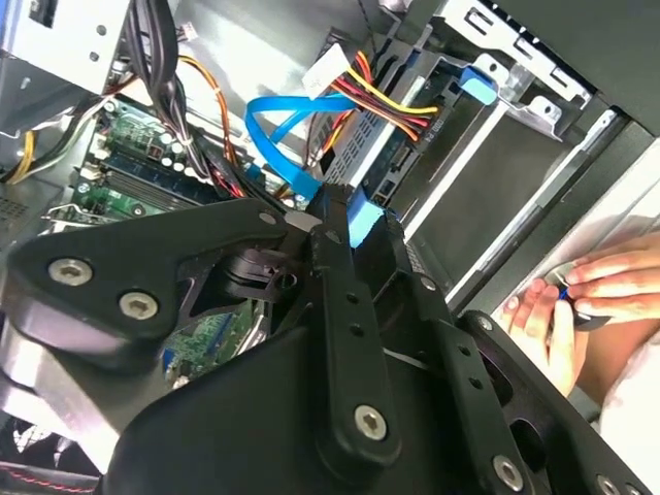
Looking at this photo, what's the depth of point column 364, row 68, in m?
0.222
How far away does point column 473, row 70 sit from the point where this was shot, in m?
0.177
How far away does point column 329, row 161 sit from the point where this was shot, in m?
0.262
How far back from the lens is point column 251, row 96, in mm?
318
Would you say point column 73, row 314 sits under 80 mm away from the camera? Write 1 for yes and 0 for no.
1
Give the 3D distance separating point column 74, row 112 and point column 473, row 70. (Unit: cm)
27.2
